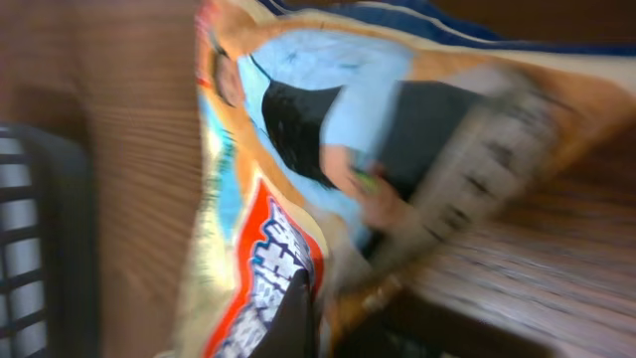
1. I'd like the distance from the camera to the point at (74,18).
10.6 inches
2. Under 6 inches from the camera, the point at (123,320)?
no
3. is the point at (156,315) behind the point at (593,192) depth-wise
yes
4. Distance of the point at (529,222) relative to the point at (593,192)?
0.7 inches
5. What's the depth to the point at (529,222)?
4.0 inches
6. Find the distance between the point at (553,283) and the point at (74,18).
14.4 inches
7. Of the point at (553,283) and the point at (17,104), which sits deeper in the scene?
the point at (17,104)
